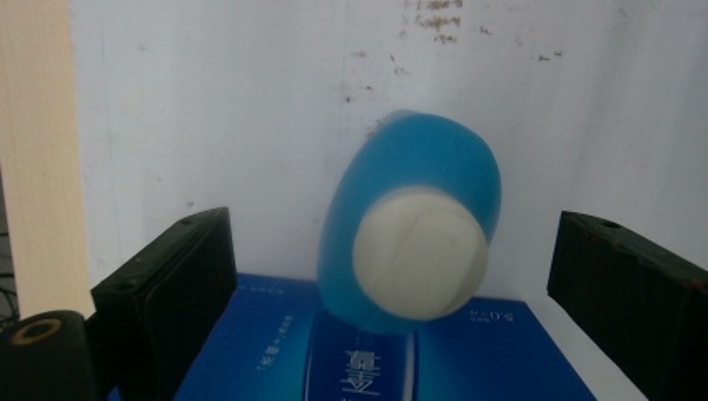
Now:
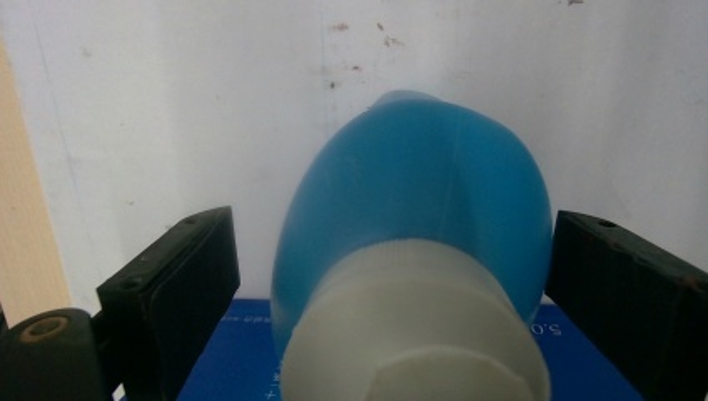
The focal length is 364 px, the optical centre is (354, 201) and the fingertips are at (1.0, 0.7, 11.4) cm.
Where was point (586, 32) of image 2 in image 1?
[551, 83]
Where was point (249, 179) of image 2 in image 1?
[266, 170]
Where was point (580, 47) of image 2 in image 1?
[545, 94]
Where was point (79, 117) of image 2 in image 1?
[125, 100]
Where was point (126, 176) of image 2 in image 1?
[158, 155]
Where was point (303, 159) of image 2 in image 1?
[315, 158]
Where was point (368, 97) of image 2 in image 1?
[377, 113]
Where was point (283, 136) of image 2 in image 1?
[300, 136]
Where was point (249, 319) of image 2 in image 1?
[255, 289]
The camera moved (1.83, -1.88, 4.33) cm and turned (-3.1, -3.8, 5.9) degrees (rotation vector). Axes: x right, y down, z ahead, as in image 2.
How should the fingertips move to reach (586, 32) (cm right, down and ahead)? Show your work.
Same point in image 1: (551, 83)
Lens distortion: small
Corrected for the turn = (551, 83) rotated by (3.1, 3.8, -5.9) degrees = (573, 33)
Shift in x = 573 − 586 = -13 px
Pixels from centre = 573 − 354 = 219 px
Depth = (focal length × move right − pixels from centre × move ahead) / shift = (364 × 1.83 − 219 × 4.33) / (-13) = (666.12 − 948.27) / (-13) = -282.15 / (-13) = 21.7 cm
Right of the camera ≈ 14.0 cm
Down from the camera ≈ -10.2 cm
Offset = (right, down, depth) − fingertips = (14.0, -10.2, 21.7) − (1.0, 0.7, 11.4) = (13.0, -10.9, 10.3) cm
Would closing now pinch that exact spot? no
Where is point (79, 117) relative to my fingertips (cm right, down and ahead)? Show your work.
Same point in image 1: (125, 100)
Lens distortion: small
Corrected for the turn = (125, 100) rotated by (3.1, 3.8, -5.9) degrees = (145, 105)
Shift in x = 145 − 79 = 66 px
Pixels from centre = 145 − 354 = -209 px
Depth = (focal length × move right − pixels from centre × move ahead) / shift = (364 × 1.83 − (-209) × 4.33) / 66 = (666.12 − (-904.97)) / 66 = 1571.09 / 66 = 23.8 cm
Right of the camera ≈ -18.2 cm
Down from the camera ≈ -5.5 cm
Offset = (right, down, depth) − fingertips = (-18.2, -5.5, 23.8) − (1.0, 0.7, 11.4) = (-19.2, -6.2, 12.4) cm
Would closing now pinch that exact spot? no
